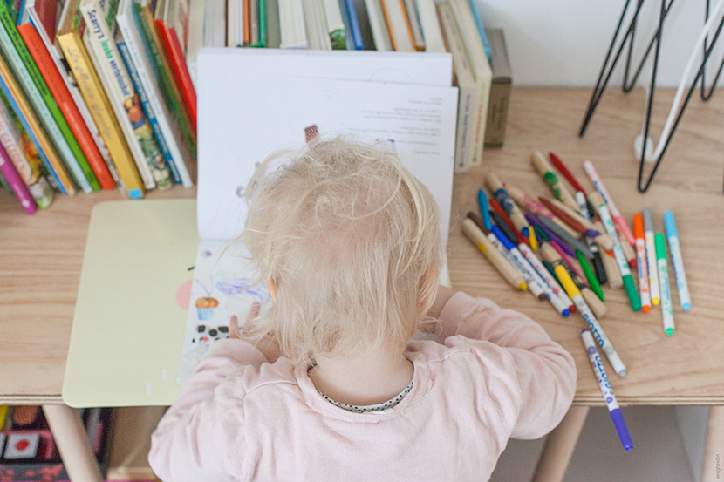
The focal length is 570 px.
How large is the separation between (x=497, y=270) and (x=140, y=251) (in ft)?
1.81

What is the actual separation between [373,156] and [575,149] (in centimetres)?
60

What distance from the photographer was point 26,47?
0.80 meters

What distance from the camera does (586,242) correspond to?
903 millimetres

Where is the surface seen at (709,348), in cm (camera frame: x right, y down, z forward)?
(47, 15, 78)

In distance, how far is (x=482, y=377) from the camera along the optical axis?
0.64 m

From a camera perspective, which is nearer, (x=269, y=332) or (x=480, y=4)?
(x=269, y=332)

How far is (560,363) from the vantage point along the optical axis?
73 centimetres

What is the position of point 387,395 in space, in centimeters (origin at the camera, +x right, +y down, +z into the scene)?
(3, 17, 63)

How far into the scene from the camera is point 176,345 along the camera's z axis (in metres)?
0.78

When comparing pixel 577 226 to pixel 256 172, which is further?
pixel 577 226

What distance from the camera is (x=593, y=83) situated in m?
1.15

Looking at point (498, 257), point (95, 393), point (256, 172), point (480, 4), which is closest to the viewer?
point (256, 172)

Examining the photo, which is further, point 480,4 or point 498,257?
point 480,4

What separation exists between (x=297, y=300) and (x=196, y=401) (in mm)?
250

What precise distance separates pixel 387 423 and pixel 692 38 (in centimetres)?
96

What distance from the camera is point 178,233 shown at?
92 cm

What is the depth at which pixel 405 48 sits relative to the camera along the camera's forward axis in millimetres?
860

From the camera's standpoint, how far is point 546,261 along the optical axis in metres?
0.87

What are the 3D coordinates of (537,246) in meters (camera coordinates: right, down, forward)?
(0.27, 0.01, 0.90)

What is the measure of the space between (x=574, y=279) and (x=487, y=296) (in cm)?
13

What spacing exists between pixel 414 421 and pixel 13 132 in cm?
74

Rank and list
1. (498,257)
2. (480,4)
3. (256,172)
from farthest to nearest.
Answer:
(480,4) > (498,257) > (256,172)
